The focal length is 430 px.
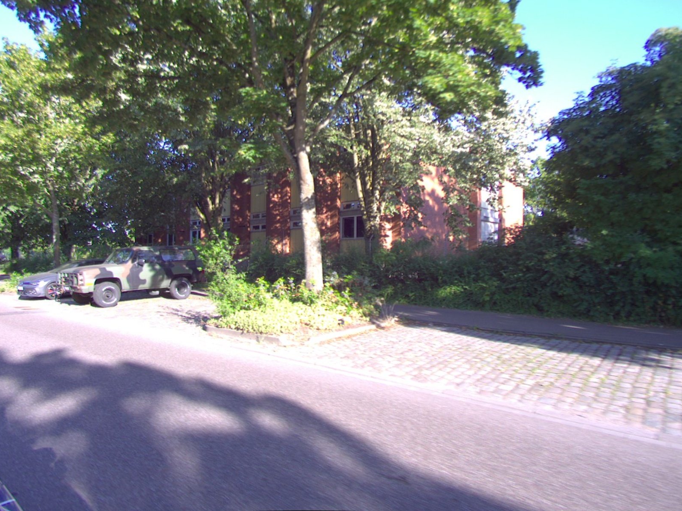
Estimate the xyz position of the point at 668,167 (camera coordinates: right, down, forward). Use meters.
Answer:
(7.22, -1.91, 10.01)

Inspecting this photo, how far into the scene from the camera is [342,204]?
2743 centimetres

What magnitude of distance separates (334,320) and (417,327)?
89.3 inches

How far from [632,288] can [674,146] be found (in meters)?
2.97

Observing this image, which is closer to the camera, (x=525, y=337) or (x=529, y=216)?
(x=525, y=337)

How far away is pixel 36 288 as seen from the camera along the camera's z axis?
48.7ft

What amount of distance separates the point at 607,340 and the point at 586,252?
305 cm

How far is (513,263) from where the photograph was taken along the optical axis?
12.5 m

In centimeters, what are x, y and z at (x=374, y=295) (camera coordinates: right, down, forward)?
(80, 93, 1037)

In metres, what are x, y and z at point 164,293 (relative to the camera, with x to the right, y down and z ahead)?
(-6.70, 1.39, 15.69)

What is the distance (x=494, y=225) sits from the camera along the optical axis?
3179cm

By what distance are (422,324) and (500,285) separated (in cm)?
310

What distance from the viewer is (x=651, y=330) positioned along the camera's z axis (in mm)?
9436

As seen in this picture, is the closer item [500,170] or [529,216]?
[500,170]

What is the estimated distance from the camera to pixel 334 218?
89.6ft

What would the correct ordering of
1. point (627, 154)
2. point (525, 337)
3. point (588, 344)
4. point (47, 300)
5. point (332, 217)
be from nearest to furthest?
point (588, 344) → point (525, 337) → point (627, 154) → point (47, 300) → point (332, 217)

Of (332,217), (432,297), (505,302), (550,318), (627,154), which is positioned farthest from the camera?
(332,217)

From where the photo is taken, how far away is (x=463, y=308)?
12.3 m

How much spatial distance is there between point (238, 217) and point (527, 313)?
26385 millimetres

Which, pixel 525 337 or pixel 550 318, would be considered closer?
pixel 525 337

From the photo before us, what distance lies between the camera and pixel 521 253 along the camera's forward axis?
11.6 m

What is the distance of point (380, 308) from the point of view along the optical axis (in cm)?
1043

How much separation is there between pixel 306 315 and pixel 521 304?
20.3 feet
